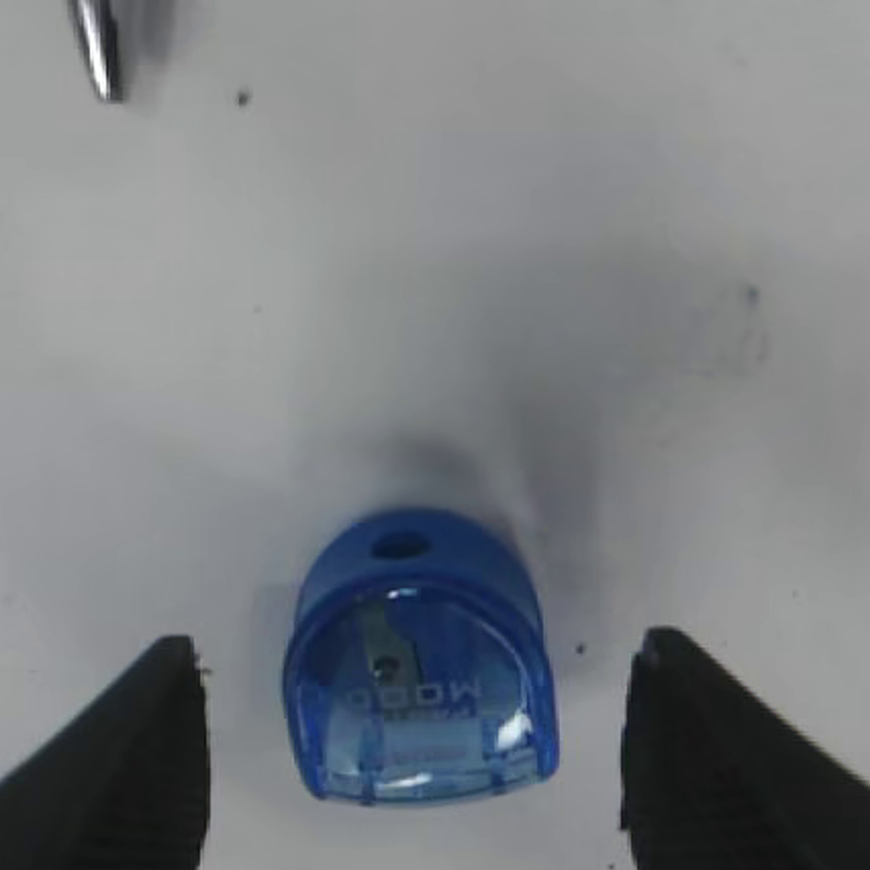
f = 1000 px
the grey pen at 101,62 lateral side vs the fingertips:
left
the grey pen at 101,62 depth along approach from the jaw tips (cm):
2
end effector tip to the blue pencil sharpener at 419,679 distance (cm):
1
